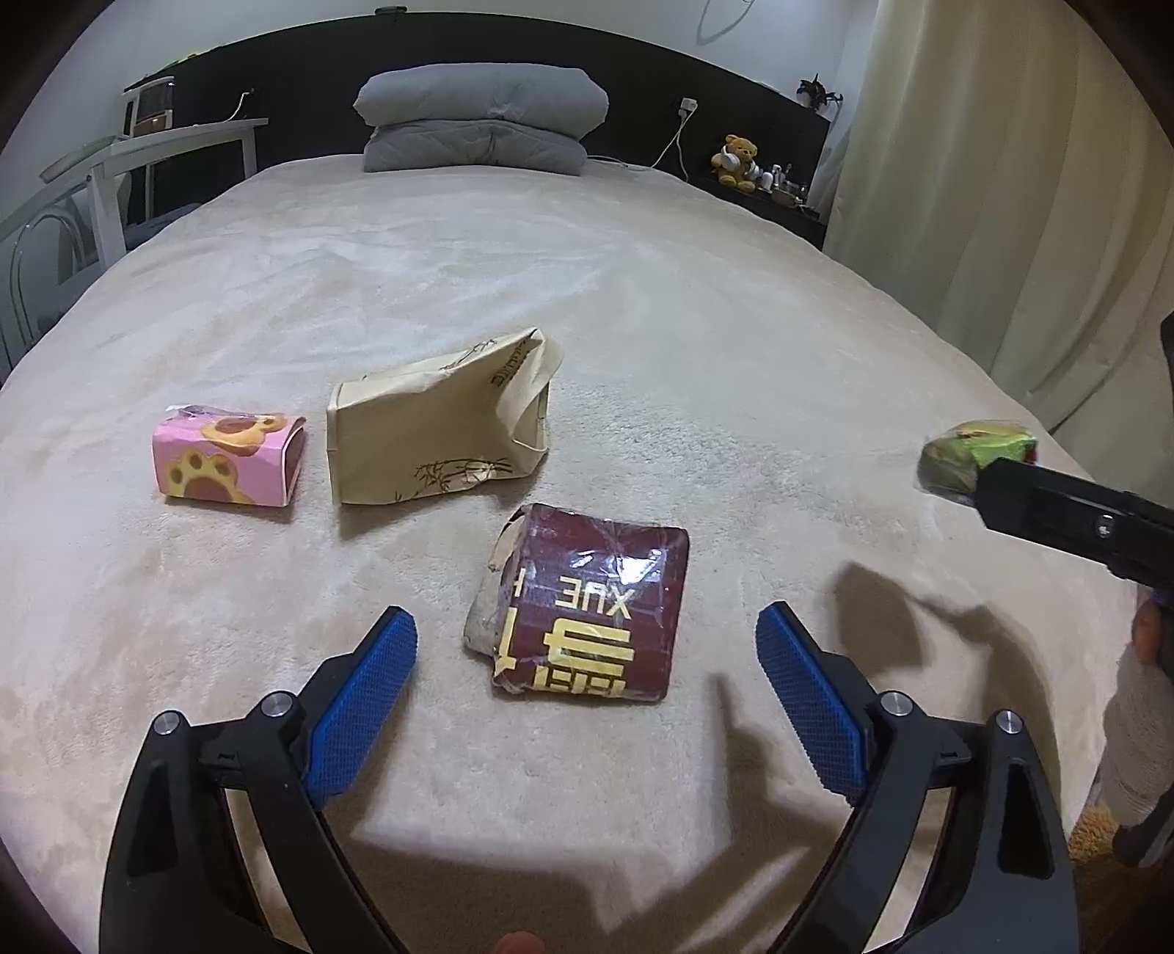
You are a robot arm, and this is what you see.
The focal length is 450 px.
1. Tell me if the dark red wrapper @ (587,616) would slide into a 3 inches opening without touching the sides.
Yes.
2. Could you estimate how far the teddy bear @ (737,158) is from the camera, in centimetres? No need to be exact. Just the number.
143
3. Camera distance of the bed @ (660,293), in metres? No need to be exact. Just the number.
0.33
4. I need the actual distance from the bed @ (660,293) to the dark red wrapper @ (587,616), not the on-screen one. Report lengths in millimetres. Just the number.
290
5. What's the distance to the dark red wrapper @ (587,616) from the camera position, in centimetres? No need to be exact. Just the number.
12
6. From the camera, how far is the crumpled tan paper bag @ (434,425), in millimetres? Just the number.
138
